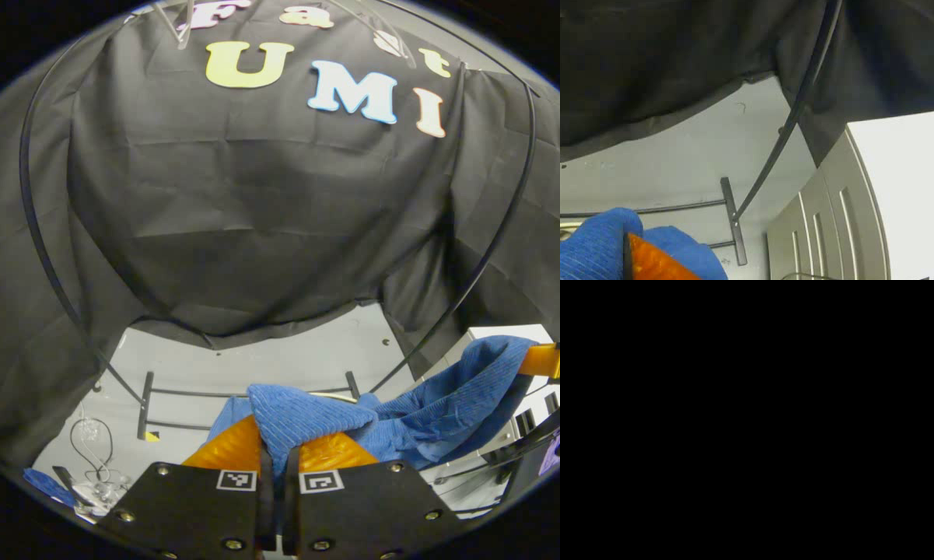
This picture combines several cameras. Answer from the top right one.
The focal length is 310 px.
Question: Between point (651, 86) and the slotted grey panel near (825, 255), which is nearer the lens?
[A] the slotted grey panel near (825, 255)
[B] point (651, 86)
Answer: A

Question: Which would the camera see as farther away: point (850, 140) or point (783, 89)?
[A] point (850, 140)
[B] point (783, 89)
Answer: B

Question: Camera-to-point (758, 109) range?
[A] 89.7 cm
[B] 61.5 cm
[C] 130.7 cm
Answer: C

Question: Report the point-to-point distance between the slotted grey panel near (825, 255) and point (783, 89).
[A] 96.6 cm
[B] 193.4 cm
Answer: A

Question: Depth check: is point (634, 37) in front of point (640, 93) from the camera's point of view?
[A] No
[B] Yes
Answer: B

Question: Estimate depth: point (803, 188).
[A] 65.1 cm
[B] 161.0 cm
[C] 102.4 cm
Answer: A

